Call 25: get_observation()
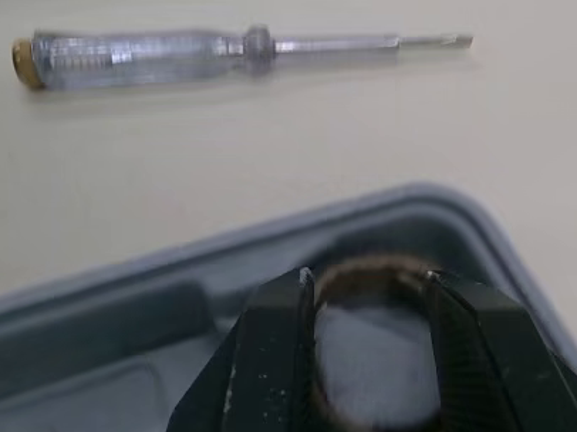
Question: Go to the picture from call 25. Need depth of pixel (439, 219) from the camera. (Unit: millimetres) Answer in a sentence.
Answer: It's roughly 111 mm from the lens.

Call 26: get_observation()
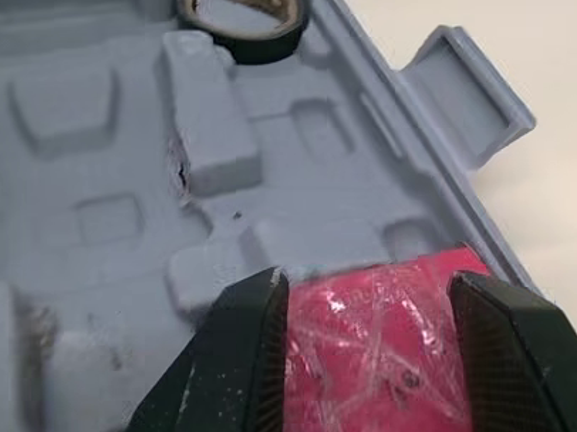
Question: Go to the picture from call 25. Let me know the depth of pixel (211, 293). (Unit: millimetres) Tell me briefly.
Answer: Depth: 106 mm.

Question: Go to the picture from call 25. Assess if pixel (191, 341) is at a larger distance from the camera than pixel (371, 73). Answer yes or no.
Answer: no

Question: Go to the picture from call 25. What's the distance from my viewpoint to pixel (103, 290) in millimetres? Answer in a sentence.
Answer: I'd estimate 102 mm.

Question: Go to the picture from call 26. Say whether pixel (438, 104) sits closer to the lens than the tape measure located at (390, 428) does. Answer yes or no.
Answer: no

